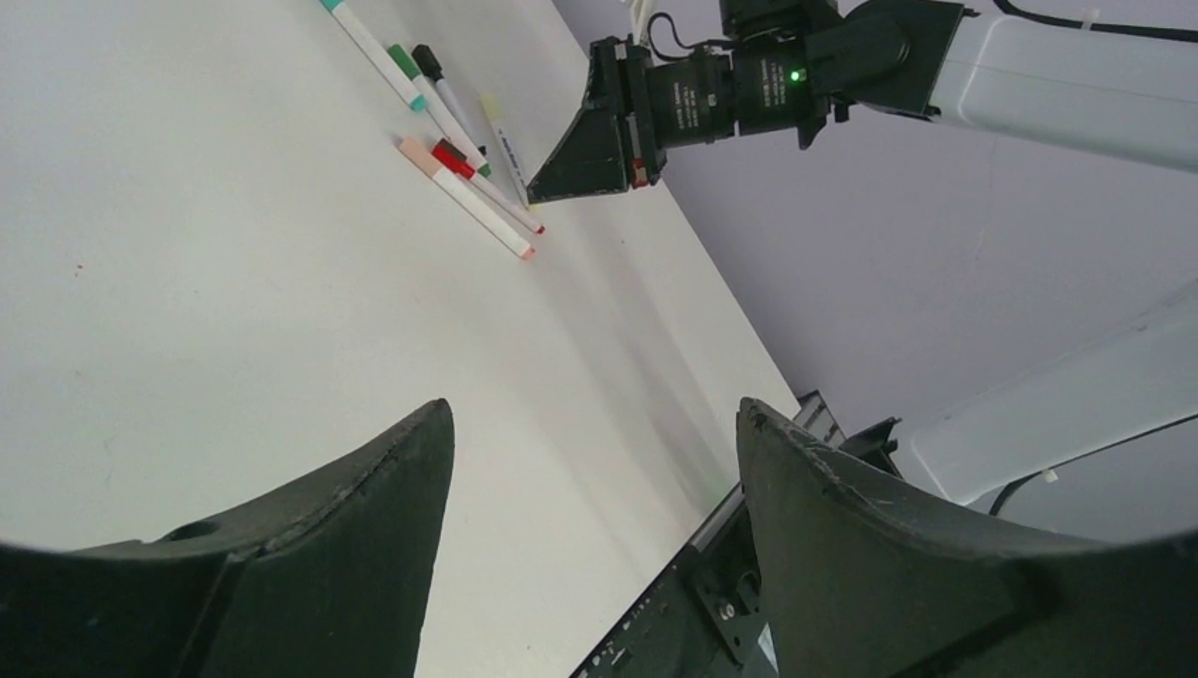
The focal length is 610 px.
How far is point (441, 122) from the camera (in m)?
0.47
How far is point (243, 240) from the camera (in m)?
0.31
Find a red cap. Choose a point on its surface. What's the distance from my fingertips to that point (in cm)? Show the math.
Where the fingertips would meet: at (595, 414), depth ≈ 14.9 cm
Red cap: at (447, 154), depth ≈ 45.2 cm
Forward = object depth - fingertip depth = 45.2 - 14.9 = 30.3 cm
Right of the fingertips ≈ -11.4 cm
Down from the fingertips ≈ -15.7 cm
Distance = sqrt(forward^2 + right^2 + down^2) = sqrt(30.3^2 + (-11.4)^2 + (-15.7)^2) = 36.0 cm
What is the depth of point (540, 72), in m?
0.64
